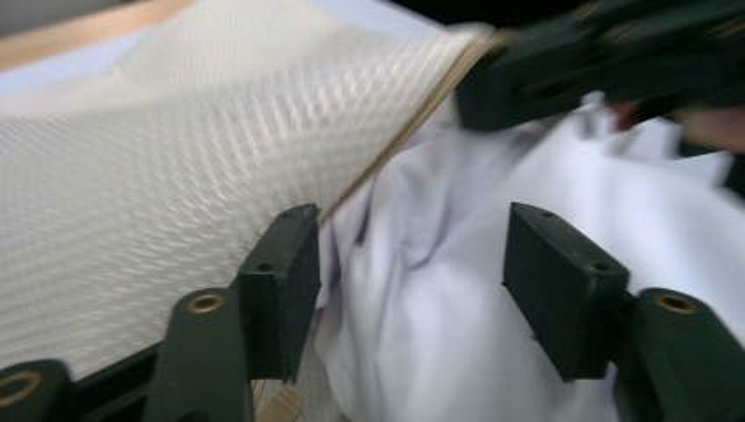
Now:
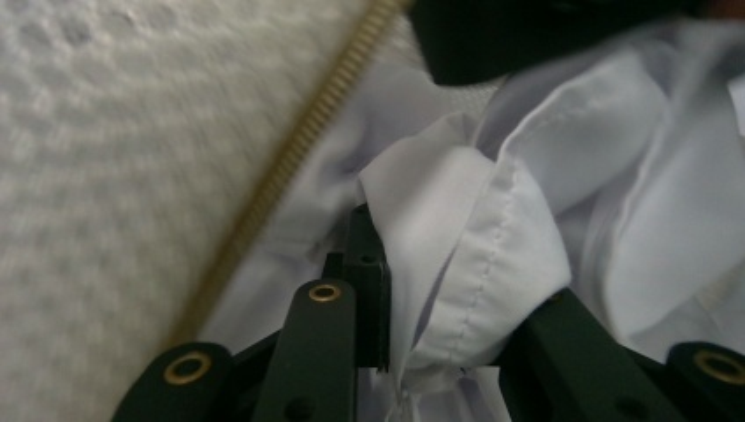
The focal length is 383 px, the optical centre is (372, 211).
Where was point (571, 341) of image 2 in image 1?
on the gripper
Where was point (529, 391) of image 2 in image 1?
on the gripper
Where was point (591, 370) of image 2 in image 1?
on the gripper
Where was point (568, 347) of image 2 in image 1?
on the gripper
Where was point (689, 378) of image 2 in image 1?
on the gripper
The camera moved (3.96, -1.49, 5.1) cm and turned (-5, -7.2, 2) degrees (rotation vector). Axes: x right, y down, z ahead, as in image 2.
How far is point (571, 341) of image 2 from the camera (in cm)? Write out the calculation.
Same point in image 1: it moves with the camera, so can't triangulate
Depth ~ 5.7 cm
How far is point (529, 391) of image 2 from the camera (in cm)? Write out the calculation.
Same point in image 1: it moves with the camera, so can't triangulate
Depth ~ 6.3 cm
